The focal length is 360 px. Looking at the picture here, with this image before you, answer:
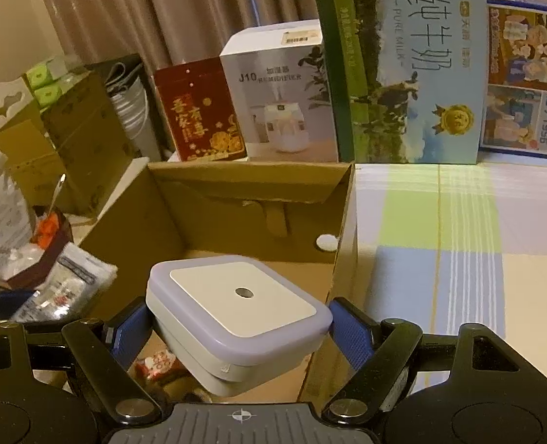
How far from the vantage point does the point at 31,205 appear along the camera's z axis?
3.286ft

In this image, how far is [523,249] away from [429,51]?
0.25m

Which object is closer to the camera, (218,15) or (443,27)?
(443,27)

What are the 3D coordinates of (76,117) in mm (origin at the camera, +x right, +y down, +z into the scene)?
(-632, -339, 1017)

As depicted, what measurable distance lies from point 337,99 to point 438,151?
157 millimetres

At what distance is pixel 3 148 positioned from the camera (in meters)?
0.91

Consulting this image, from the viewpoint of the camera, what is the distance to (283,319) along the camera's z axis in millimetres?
113

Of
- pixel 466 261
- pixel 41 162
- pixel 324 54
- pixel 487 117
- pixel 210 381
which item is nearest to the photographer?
pixel 210 381

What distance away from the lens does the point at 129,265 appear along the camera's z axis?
344 millimetres

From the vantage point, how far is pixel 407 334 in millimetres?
90

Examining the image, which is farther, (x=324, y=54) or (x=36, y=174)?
(x=36, y=174)

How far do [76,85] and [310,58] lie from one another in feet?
3.15

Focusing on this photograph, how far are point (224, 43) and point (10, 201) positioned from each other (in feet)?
3.29

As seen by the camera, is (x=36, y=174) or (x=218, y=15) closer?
(x=36, y=174)

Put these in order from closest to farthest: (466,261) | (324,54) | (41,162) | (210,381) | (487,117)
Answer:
(210,381), (466,261), (324,54), (487,117), (41,162)

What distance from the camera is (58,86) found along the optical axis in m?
1.08

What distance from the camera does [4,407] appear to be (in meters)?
0.04

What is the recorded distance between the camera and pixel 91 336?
0.08m

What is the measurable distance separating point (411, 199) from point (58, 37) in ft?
5.91

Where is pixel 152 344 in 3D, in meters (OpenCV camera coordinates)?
(-0.124, 0.128, 0.348)

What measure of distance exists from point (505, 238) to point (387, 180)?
0.582 feet

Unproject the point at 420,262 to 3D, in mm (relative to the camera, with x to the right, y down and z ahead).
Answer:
(158, 44, 366)

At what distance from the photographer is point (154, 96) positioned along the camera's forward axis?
4.968ft
